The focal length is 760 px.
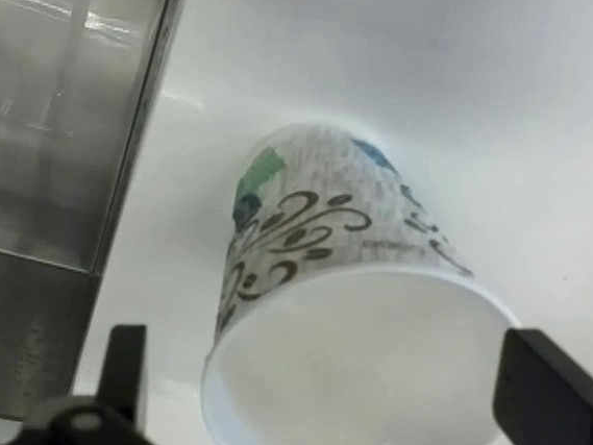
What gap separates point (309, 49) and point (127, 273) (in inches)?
4.65

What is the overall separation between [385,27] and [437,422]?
135 mm

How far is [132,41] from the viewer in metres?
0.450

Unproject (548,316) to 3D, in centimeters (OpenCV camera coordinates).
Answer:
(10.8, 4.2, 35.1)

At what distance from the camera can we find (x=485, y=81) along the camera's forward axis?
0.290 m

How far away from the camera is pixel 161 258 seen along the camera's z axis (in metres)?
0.316

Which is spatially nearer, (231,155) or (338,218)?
(338,218)

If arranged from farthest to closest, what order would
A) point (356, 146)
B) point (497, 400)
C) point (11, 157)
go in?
point (11, 157)
point (356, 146)
point (497, 400)

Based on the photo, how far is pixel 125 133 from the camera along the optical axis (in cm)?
47.6

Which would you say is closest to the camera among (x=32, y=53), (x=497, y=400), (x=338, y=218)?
(x=497, y=400)

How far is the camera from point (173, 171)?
0.296 metres

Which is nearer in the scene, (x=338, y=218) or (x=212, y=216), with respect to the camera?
(x=338, y=218)

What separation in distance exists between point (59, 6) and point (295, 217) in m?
0.284

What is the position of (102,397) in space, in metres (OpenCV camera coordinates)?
(-0.032, 0.029, 0.122)

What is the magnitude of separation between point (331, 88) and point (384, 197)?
75 mm

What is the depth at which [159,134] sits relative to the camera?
0.940ft

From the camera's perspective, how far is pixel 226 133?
290 millimetres

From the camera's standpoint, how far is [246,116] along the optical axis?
287 millimetres

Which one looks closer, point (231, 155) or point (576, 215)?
point (231, 155)

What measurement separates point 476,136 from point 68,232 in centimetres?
29.9

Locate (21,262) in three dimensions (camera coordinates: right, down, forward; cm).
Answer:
(-18.8, 2.6, 50.2)

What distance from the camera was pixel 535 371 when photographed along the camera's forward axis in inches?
6.04

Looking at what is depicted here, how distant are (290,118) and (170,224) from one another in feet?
0.212
